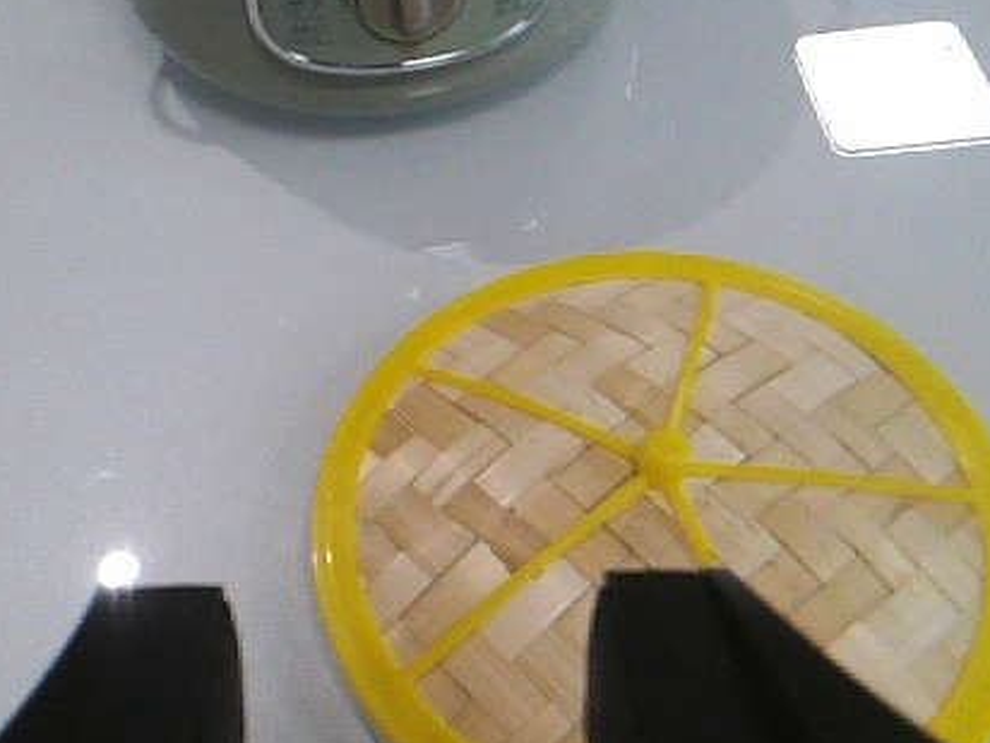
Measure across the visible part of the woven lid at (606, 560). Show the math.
Physical size ≈ 22.0 cm
Edge pixels: (337, 653), (985, 431)
Size in the image = sqrt((985 - 337)^2 + (653 - 431)^2) = 685 px
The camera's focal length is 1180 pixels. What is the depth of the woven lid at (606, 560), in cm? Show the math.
Depth = focal length * physical size / size in the image = 1180 * 22.0 / 685 = 37.9 cm
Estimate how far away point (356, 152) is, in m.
0.52
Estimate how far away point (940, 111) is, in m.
0.51
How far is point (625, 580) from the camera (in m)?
0.10
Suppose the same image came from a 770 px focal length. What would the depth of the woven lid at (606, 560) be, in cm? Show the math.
Depth = focal length * physical size / size in the image = 770 * 22.0 / 685 = 24.7 cm
